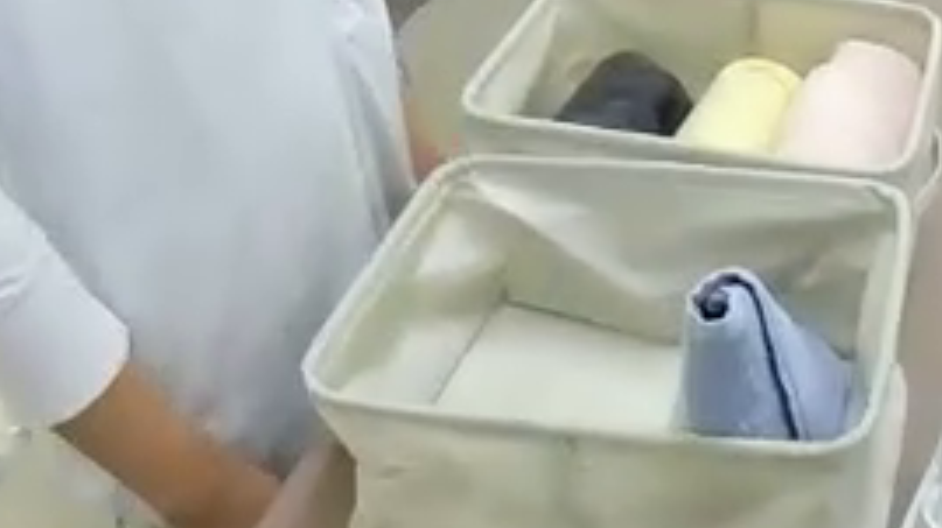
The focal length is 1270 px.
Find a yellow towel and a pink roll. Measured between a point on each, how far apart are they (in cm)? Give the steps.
Yellow towel: at (744, 106), depth ≈ 83.6 cm
Pink roll: at (852, 113), depth ≈ 80.4 cm
Difference across the image ≈ 6.8 cm
Depth difference = 83.6 - 80.4 = 3.2 cm
Total distance = sqrt(difference across the image^2 + depth difference^2) = sqrt(6.8^2 + 3.2^2) = 7.5 cm
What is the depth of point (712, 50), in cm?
92.0
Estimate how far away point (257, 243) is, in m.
0.777
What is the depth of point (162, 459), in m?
0.732
